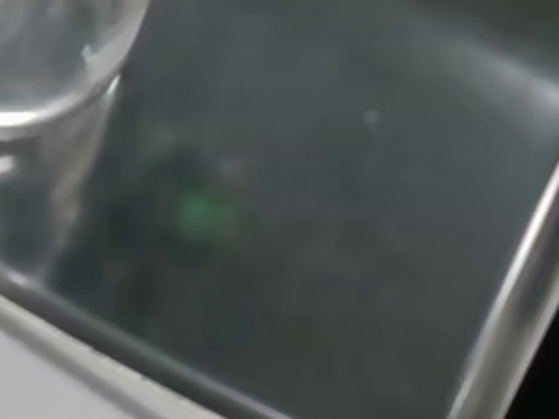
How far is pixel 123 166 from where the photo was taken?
235mm

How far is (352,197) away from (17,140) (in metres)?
0.06

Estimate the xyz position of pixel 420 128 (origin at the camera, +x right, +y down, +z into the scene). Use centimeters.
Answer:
(2.7, -1.6, 25.2)

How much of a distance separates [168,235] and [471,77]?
71 millimetres

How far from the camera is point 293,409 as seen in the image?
0.23m

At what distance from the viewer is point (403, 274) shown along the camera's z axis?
24.0 cm

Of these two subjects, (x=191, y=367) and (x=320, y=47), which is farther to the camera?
(x=320, y=47)

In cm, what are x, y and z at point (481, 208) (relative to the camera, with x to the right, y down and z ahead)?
(3.8, 0.0, 24.9)

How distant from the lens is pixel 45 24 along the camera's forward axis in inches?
9.46

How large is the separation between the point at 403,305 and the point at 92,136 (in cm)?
6.5

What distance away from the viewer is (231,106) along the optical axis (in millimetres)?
244

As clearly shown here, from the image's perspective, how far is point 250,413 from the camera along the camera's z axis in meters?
0.22

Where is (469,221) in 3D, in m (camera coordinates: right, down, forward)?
(0.036, 0.002, 0.247)

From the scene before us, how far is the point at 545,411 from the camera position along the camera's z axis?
0.31 metres

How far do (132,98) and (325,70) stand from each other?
0.04 m

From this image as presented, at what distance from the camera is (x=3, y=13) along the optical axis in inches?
9.40

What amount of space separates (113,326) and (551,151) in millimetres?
94

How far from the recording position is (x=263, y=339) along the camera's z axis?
0.753 ft

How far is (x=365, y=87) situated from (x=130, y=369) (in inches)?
2.87
